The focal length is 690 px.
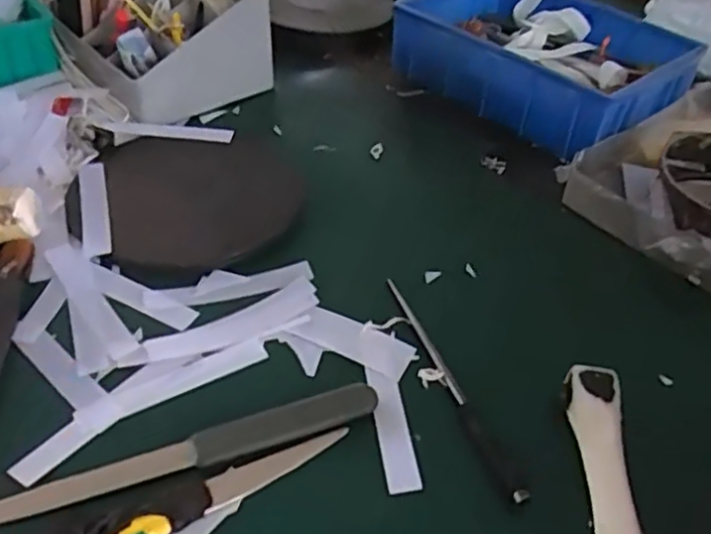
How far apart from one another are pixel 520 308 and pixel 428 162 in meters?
0.184

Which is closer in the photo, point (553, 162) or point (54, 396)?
point (54, 396)

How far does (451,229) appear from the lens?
1.991 ft

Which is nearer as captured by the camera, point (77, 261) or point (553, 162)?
point (77, 261)

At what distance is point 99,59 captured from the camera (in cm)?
72.0

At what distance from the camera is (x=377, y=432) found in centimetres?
45.2

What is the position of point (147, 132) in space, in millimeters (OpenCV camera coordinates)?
(-198, -128, 671)

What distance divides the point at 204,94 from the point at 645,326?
1.563 ft

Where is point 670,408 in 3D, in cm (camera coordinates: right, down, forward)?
(22.3, 10.0, 48.0)

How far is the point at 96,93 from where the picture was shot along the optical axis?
0.729 m

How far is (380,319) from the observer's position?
0.522 metres

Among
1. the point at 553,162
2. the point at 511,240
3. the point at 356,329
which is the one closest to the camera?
the point at 356,329

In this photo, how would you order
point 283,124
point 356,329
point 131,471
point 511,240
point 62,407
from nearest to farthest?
point 131,471
point 62,407
point 356,329
point 511,240
point 283,124

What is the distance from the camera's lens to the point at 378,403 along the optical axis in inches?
18.42

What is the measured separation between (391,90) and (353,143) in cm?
12.4

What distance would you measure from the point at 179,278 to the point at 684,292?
16.02 inches

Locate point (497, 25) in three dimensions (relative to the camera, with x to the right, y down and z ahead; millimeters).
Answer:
(161, -274, 778)

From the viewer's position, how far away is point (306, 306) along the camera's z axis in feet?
1.736

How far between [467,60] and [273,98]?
21.4 cm

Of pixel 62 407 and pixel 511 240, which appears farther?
pixel 511 240

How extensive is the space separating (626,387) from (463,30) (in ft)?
1.338

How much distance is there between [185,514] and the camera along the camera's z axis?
0.402m

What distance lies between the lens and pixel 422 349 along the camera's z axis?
1.648 ft
